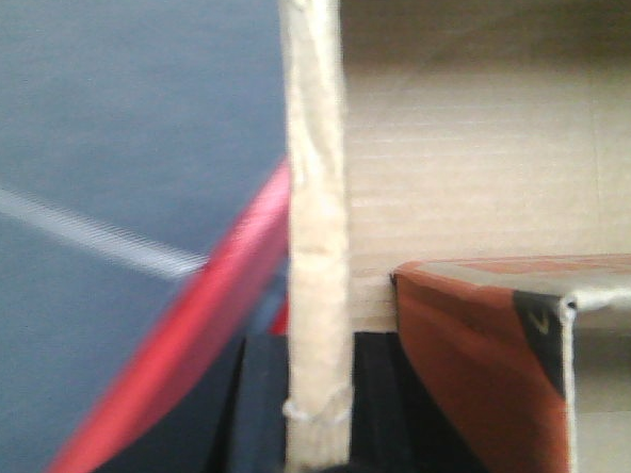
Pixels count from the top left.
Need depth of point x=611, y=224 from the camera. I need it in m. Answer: 0.266
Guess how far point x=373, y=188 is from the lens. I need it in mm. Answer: 259
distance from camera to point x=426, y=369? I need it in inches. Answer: 7.1
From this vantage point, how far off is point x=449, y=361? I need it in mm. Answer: 152
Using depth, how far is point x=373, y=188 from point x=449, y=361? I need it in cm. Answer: 12.3
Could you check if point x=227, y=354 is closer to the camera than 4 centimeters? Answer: no
